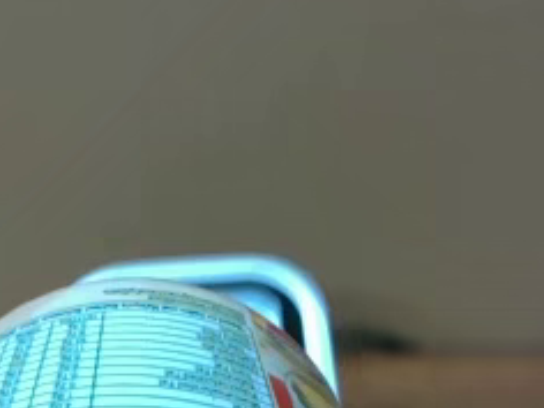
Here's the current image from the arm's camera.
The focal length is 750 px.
Q1. how far away is the surface at 531,351 from the surface at 533,171
Answer in cm.
A1. 8.8

Q2. Depth order question: does the surface at 194,12 come after the surface at 531,351 going away from the camera?
A2. No.

Q3. Determine whether the surface at 100,340 or the surface at 81,49 is closer to the camera.
A3. surface at 100,340

Q4. Measure how far the surface at 194,12 and the surface at 100,340 are from each other. Answer in cm.
A4. 17.6

Q5. How much distance separates the camera from the surface at 137,162? Answer in cm.
A5. 27.5

Q6. Where along the depth axis is the surface at 224,369, counting from the camera? Answer in cm.
A6. 8.8

